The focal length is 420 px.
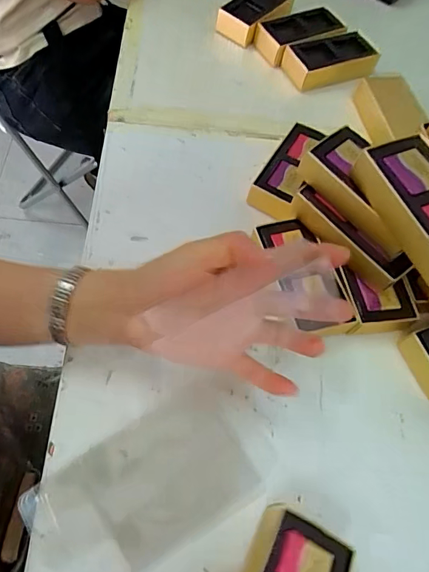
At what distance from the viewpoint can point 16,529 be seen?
367mm

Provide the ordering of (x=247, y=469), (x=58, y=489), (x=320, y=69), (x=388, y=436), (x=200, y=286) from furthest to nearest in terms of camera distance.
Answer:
(x=320, y=69), (x=388, y=436), (x=247, y=469), (x=58, y=489), (x=200, y=286)

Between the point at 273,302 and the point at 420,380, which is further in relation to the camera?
the point at 420,380

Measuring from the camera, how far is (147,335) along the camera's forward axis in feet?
0.915

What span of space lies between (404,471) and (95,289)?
28.7 centimetres

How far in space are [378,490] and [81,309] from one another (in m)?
0.272

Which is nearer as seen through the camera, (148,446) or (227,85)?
(148,446)

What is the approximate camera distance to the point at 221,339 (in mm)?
286

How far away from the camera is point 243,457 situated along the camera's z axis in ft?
1.117

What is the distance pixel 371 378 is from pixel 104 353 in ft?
0.769

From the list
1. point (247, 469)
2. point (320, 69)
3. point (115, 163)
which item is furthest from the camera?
point (320, 69)

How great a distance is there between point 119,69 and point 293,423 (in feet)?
1.543

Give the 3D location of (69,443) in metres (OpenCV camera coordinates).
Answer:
(-0.116, 0.125, 0.323)

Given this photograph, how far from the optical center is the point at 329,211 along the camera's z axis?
392mm

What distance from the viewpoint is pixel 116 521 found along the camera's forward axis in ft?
1.009

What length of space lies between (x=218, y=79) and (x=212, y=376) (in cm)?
41.0

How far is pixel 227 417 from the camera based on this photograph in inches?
13.82

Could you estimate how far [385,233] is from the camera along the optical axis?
36.2cm

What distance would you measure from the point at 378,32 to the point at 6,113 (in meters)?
0.717

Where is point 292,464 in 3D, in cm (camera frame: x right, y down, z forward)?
(5.9, 14.1, 34.4)

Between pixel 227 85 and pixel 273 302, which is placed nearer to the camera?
pixel 273 302

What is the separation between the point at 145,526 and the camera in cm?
31.0

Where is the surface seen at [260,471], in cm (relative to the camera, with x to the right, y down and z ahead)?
(3.4, 14.5, 33.8)
